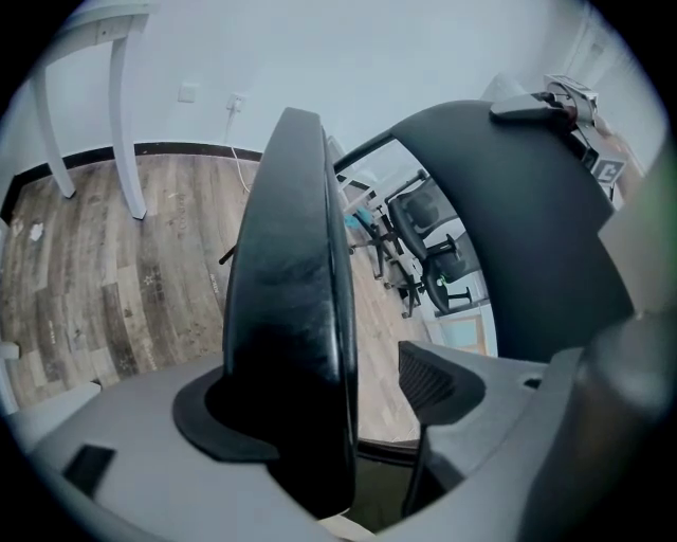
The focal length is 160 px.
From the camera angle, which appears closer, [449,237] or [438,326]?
[449,237]

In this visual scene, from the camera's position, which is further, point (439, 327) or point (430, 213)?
point (439, 327)

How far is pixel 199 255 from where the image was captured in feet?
1.929

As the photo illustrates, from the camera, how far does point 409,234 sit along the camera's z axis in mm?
1082

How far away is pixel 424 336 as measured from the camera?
1861 mm

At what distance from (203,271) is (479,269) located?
2.302 metres

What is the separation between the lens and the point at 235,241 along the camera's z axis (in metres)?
0.726

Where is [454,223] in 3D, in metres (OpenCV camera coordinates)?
(1.360, -0.514, 1.557)

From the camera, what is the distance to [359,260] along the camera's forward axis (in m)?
1.413

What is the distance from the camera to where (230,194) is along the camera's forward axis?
0.773m

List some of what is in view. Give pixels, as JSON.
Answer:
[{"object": "seat", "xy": [291, 306]}]

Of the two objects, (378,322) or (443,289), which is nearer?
(378,322)

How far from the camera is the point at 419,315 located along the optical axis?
76.36 inches

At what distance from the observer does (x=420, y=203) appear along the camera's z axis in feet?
4.502

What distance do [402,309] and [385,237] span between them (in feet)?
2.774

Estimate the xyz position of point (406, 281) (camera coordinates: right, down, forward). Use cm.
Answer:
(83.2, 14.9, 178.5)

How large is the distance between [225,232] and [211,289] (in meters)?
0.299

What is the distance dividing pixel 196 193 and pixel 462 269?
231.4 centimetres
